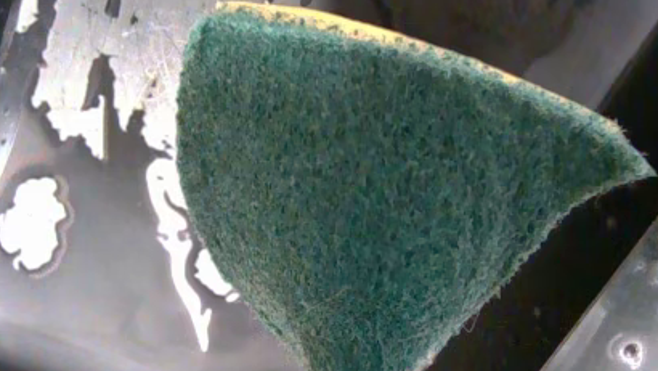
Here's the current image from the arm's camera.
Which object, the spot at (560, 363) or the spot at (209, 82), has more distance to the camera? The spot at (560, 363)
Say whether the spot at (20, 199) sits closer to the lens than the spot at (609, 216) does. Nope
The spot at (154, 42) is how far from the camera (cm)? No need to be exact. 16 centimetres
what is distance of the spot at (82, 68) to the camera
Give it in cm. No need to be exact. 16 centimetres
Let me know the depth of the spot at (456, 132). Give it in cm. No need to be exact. 7 centimetres
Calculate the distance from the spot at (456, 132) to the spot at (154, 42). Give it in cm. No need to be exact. 11 centimetres
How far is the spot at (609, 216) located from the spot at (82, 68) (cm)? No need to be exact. 16 centimetres
